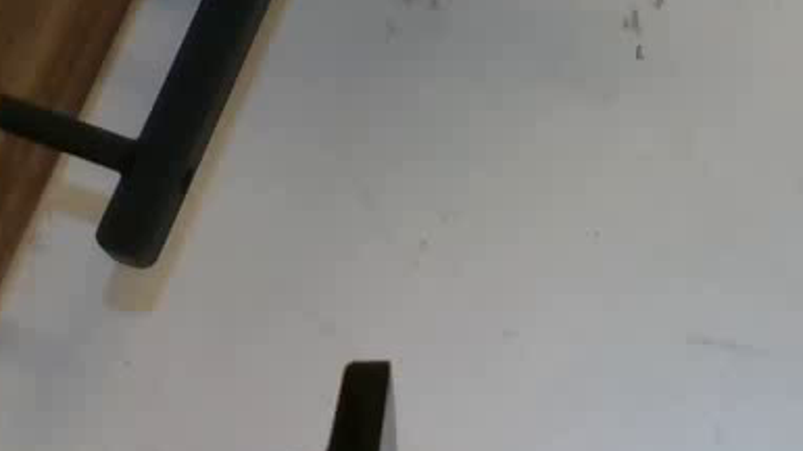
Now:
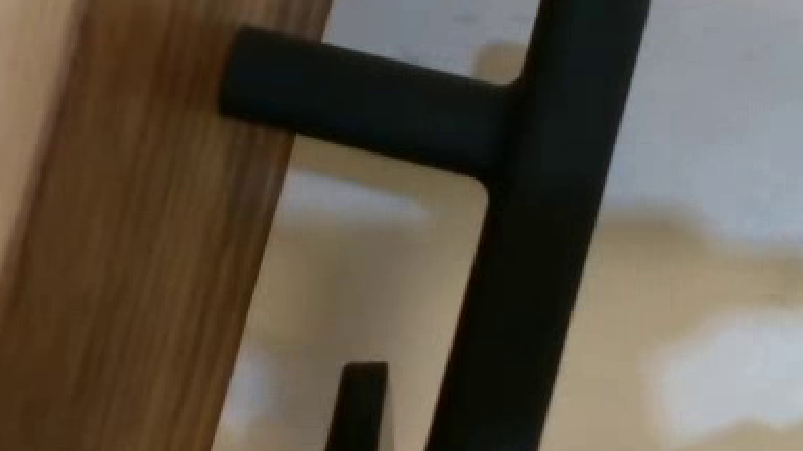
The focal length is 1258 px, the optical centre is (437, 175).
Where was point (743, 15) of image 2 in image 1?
out of view
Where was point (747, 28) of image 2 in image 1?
out of view
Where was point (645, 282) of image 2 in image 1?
out of view
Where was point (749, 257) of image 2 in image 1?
out of view
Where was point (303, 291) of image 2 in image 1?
out of view
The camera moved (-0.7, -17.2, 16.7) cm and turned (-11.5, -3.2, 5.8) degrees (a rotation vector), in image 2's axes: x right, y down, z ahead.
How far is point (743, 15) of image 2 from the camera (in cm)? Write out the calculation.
In image 1: out of view, so can't triangulate
Estimated depth ≈ 23.8 cm
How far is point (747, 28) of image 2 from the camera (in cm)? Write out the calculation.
In image 1: out of view, so can't triangulate
Estimated depth ≈ 23.8 cm
